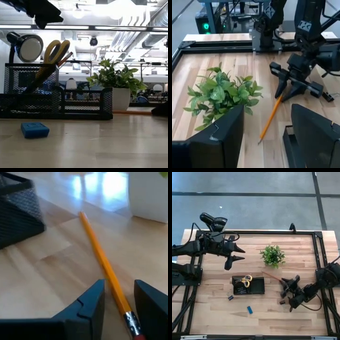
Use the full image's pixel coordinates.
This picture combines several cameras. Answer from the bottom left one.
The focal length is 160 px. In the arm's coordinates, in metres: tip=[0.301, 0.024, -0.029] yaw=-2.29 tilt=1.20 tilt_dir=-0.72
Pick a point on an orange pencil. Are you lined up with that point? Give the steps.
Orange pencil: at (103, 264)
Going straight down, the gripper lands at: (120, 291)
Offset right in the picture ≈ -0.013 m
Offset up in the picture ≈ 0.032 m
Picture right, in the arm's axes = (cos(yaw), sin(yaw)) = (cos(-2.29), sin(-2.29)) = (-0.659, -0.752)
Picture up, in the arm's axes = (-sin(yaw), cos(yaw)) = (0.752, -0.659)
Move = offset right × picture right + offset up × picture up = -0.013 × (-0.659, -0.752) + 0.032 × (0.752, -0.659) = (0.033, -0.011) m
Goal = tip + move = (0.301, 0.024) + (0.033, -0.011) = (0.334, 0.013) m
Length of the move = √(0.033² + (-0.011)²) = 0.035 m
Lined up (within 0.02 m)? 0.035 ≥ 0.02, so no
